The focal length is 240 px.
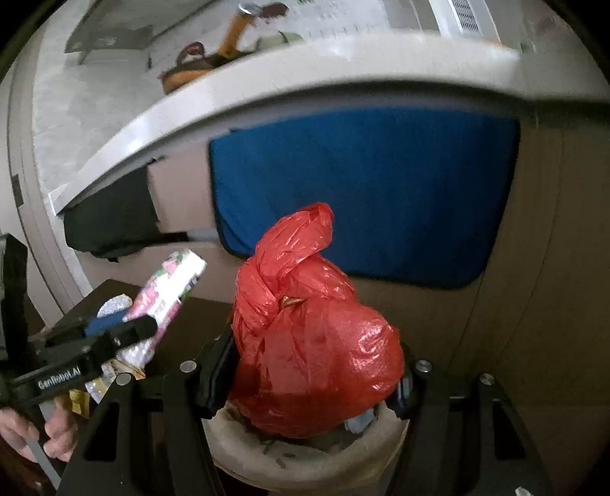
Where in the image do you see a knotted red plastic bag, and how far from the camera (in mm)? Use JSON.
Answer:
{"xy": [309, 343], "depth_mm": 74}

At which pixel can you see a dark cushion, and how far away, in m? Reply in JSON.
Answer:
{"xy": [111, 228], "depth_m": 0.407}

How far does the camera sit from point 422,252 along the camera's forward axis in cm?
25.9

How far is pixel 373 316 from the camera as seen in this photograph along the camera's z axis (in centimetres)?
7.6

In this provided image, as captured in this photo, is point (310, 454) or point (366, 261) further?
point (366, 261)

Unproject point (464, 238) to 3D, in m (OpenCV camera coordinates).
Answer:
(0.192, -0.022, 0.233)

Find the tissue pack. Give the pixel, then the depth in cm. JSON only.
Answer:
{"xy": [167, 290], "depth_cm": 17.3}

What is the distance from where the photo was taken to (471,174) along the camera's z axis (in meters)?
0.197

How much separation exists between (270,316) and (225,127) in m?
0.276

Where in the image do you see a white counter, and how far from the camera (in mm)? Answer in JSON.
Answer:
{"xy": [304, 65], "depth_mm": 174}

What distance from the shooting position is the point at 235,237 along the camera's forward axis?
0.324 m

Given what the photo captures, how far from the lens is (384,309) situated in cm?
32.2

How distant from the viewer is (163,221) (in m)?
0.368

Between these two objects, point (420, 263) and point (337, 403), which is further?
point (420, 263)

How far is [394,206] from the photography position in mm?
243

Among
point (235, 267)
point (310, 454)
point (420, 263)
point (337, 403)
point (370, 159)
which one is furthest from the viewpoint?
point (235, 267)

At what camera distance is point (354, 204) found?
256 mm

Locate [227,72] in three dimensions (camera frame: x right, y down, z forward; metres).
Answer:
(-0.086, -0.207, 0.193)

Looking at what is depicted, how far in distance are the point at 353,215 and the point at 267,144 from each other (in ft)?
0.429

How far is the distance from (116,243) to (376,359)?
59.8 cm

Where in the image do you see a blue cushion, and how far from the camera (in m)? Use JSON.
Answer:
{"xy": [361, 190], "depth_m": 0.246}
